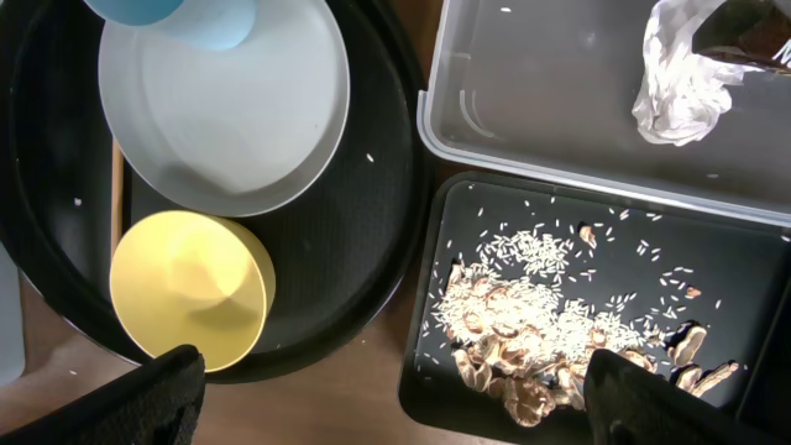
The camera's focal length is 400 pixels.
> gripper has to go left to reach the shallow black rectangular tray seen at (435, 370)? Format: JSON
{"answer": false}
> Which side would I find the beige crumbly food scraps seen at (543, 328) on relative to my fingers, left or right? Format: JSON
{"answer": "right"}
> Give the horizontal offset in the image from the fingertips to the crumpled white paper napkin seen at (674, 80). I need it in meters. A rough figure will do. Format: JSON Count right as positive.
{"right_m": 0.16}
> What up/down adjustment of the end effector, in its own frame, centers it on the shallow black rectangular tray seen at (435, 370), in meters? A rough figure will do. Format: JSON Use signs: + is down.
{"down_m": 0.17}
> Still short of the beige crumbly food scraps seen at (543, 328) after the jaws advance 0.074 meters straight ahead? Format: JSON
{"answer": true}
